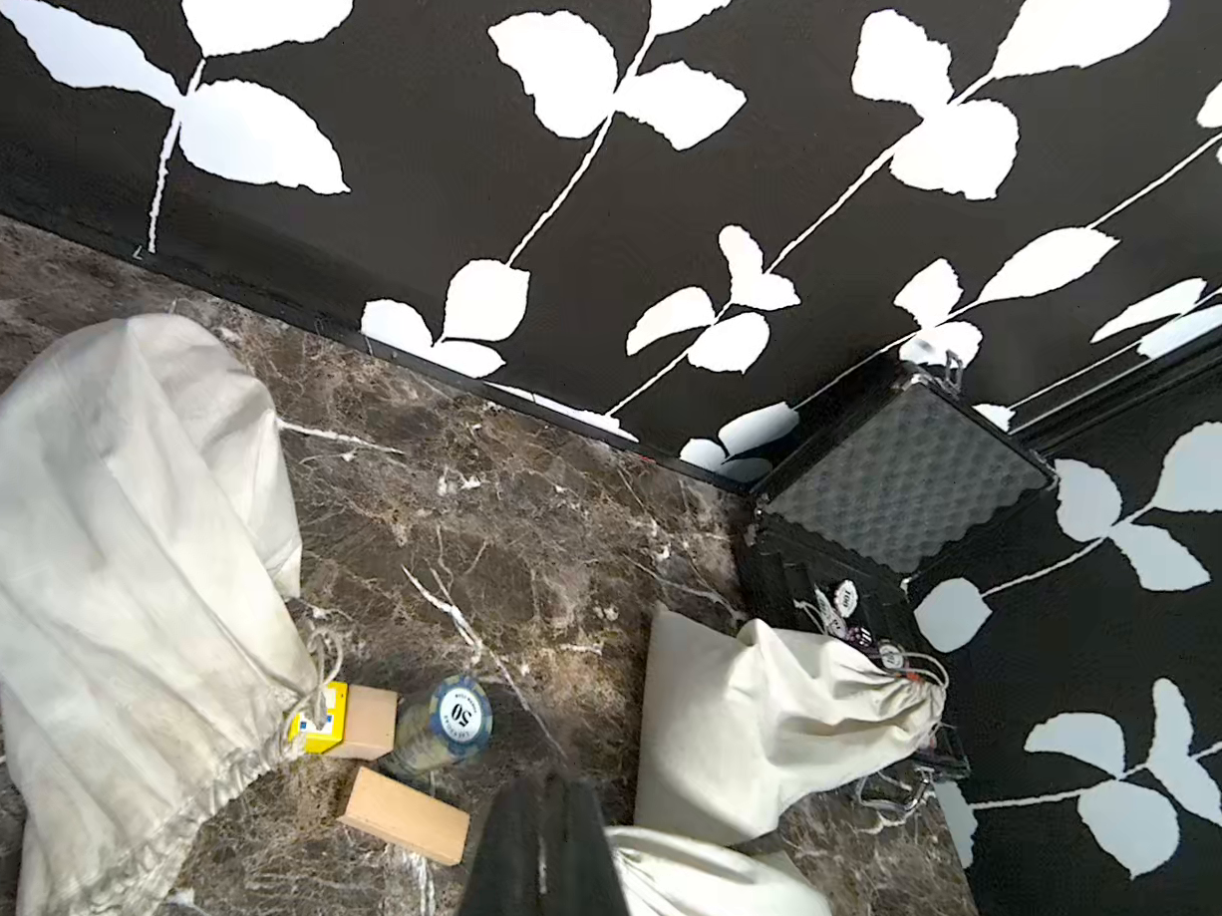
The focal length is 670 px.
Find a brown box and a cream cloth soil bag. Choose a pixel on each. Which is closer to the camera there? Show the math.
Brown box: at (370, 703), depth ≈ 37.7 cm
Cream cloth soil bag: at (774, 715), depth ≈ 49.9 cm
Depths: 37.7 < 49.9
Answer: brown box
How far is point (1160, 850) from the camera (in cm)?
64.7
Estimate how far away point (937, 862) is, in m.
0.68
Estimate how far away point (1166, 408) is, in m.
0.73
